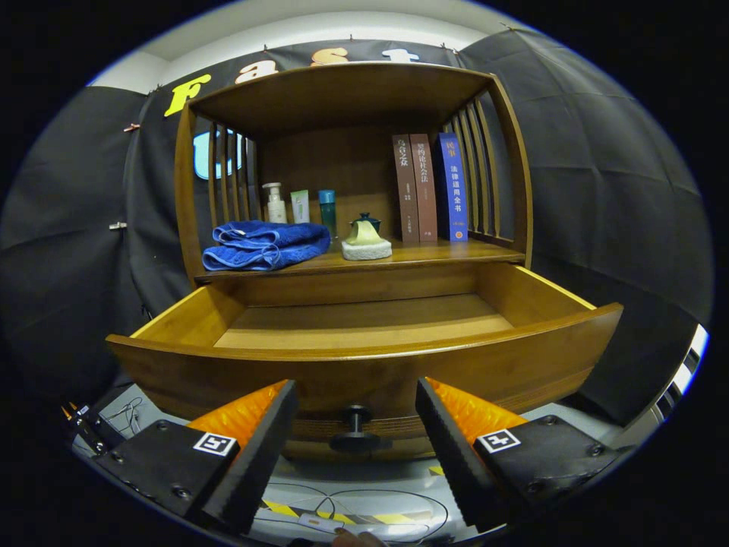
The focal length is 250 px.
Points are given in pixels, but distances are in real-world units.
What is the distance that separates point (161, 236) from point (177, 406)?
3.773 ft

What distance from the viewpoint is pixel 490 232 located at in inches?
17.85

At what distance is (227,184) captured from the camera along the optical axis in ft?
1.432

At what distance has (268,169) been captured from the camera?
0.616m

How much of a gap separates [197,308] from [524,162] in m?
0.555

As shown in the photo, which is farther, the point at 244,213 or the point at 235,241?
the point at 244,213

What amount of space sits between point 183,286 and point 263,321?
0.932 metres

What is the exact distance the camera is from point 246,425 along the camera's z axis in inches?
3.12

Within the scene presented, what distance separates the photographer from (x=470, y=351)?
13.5 cm

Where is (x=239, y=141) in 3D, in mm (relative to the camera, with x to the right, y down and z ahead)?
(-323, -404, 505)

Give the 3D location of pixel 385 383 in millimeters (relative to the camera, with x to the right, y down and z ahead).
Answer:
(13, 78, 140)

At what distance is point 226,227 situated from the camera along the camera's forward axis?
39.6 centimetres

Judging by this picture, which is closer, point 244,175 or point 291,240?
point 291,240

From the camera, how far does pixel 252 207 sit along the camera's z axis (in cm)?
56.9

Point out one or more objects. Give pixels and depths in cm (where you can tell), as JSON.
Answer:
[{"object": "dark pot", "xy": [367, 221]}, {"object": "folded blue towel", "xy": [264, 245], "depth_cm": 35.7}, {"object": "countertop", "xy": [427, 254], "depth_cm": 36.5}, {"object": "wooden drawer", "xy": [363, 357], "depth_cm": 13.5}]

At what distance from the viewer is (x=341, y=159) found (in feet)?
1.995

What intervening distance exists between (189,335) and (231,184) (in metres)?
0.391

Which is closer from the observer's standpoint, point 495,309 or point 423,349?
point 423,349
